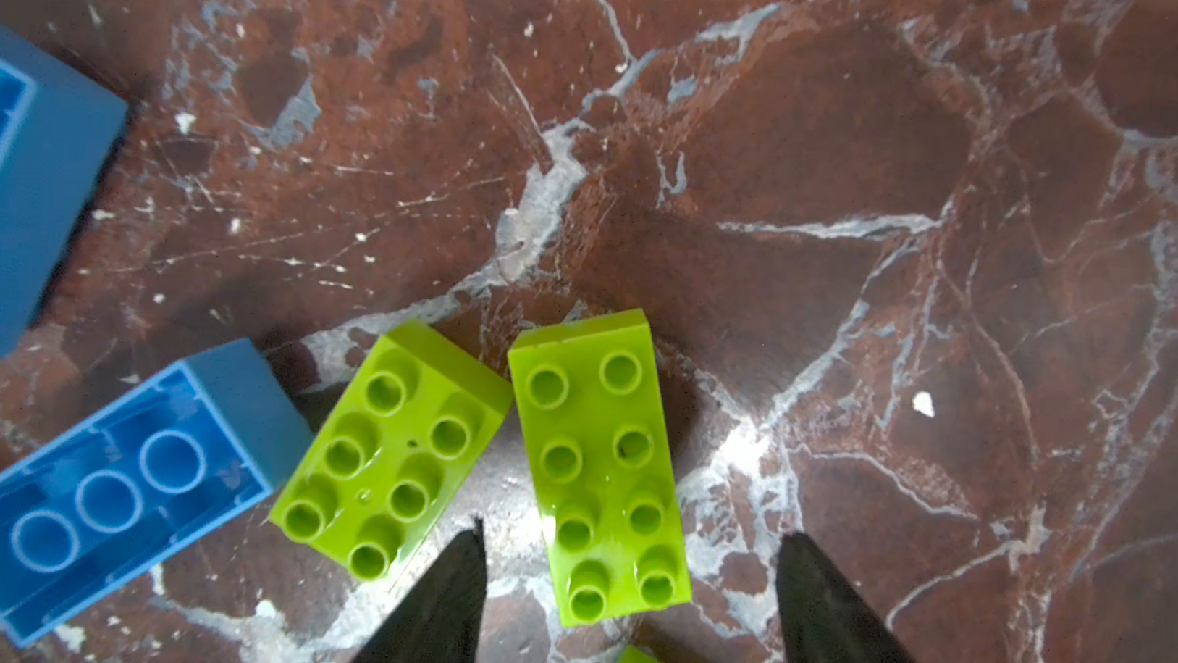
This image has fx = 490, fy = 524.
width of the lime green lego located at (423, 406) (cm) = 3.1
